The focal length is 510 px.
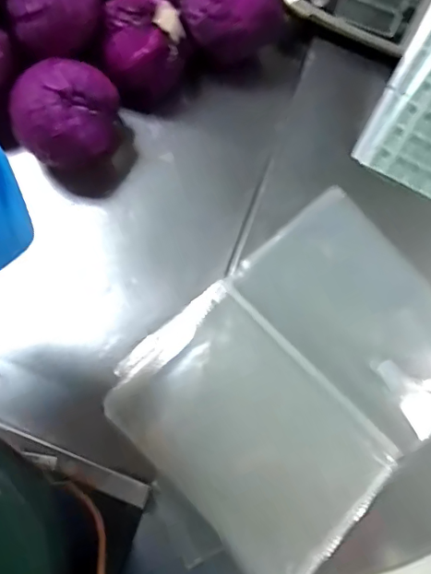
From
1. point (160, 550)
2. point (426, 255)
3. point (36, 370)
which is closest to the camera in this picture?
point (160, 550)

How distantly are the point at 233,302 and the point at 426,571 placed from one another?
0.323m

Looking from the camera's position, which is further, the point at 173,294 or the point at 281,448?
the point at 173,294

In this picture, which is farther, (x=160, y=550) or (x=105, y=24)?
(x=105, y=24)

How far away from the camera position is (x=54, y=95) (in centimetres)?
52.9

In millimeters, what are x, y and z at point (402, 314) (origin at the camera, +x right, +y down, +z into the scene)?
(203, 30, 610)

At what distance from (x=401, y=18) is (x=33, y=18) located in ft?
1.490

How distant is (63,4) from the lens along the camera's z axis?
1.785 feet

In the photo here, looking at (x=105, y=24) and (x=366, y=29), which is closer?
(x=105, y=24)

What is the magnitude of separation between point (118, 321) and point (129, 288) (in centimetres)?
4.2

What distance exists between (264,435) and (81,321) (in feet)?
0.801

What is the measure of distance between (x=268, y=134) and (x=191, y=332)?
28.0 cm

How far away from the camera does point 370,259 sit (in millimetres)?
622

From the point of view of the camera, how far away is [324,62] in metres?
0.710

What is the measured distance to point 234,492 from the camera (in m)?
0.540

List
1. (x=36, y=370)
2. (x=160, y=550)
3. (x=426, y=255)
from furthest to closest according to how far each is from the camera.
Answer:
1. (x=426, y=255)
2. (x=36, y=370)
3. (x=160, y=550)

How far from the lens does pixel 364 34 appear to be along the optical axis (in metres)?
0.684

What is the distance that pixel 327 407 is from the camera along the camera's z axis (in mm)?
548

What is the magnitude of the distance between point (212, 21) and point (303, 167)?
0.206m

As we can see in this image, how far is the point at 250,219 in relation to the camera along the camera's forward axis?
64.3 centimetres

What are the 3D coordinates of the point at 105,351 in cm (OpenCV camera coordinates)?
(-13.1, 7.6, 59.2)

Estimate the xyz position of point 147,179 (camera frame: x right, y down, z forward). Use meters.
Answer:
(-0.088, -0.136, 0.636)

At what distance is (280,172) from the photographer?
0.660 m
